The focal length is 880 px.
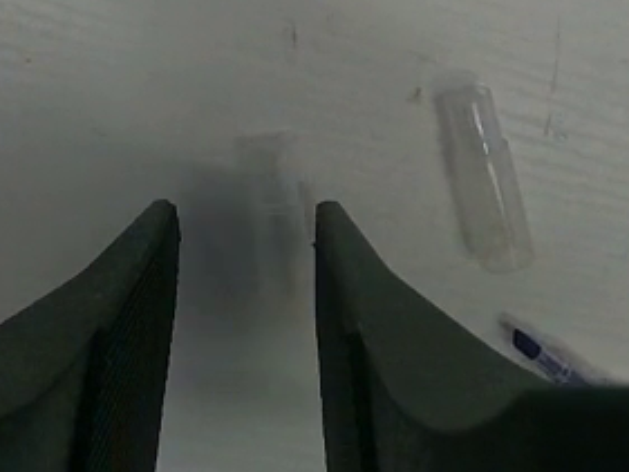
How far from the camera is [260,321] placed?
0.166 metres

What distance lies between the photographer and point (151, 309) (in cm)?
12.0

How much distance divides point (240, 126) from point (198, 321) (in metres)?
0.039

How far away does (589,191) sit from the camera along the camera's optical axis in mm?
161

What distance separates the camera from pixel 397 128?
153 millimetres

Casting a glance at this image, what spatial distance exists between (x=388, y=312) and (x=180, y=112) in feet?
0.211

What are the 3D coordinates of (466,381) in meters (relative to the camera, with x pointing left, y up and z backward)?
(-0.013, -0.013, -0.081)

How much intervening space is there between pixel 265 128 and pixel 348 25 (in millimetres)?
23

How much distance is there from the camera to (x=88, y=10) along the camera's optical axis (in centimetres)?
13.9

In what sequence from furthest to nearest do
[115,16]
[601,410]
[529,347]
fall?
1. [529,347]
2. [115,16]
3. [601,410]

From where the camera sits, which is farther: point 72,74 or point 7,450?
point 72,74

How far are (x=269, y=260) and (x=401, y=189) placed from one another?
0.027 metres

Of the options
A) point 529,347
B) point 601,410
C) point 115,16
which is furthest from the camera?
point 529,347

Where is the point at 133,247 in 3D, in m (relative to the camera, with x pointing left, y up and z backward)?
(0.026, -0.001, -0.123)

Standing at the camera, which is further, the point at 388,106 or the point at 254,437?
the point at 254,437

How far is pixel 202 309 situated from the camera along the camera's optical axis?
0.164m

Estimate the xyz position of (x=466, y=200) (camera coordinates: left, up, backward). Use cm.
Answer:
(-2.7, 0.7, -16.0)

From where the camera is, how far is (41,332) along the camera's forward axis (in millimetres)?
94

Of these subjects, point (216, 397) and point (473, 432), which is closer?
point (473, 432)

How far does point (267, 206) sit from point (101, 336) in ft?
0.222

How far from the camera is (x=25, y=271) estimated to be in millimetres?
158

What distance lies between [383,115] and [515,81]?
0.078ft

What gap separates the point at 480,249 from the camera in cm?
16.4
